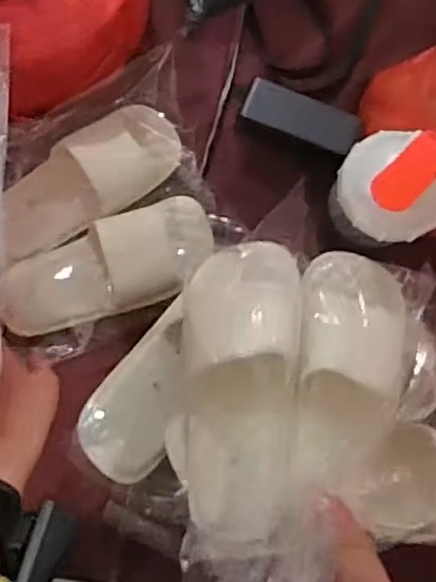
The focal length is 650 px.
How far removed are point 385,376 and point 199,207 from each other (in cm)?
27.3

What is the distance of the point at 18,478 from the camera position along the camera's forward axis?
1.642ft

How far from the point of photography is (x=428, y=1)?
809 mm

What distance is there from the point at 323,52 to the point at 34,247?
1.374 feet

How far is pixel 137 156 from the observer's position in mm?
714

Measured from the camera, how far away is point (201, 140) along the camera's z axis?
0.745 meters

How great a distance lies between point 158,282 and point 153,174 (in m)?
0.122

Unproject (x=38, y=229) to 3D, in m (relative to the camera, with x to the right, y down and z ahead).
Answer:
(-0.205, -0.073, 0.722)

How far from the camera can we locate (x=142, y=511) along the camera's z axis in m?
0.594

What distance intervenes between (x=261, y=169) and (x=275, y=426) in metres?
0.306

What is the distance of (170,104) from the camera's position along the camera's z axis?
0.711 meters

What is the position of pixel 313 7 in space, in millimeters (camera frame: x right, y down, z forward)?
(116, -350, 782)

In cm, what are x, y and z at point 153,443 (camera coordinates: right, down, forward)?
(-6.4, 14.2, 63.3)

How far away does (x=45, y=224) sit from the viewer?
724mm

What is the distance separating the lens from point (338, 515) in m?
0.536

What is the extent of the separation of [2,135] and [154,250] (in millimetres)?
250

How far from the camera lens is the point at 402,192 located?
552 millimetres

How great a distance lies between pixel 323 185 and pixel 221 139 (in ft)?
0.435
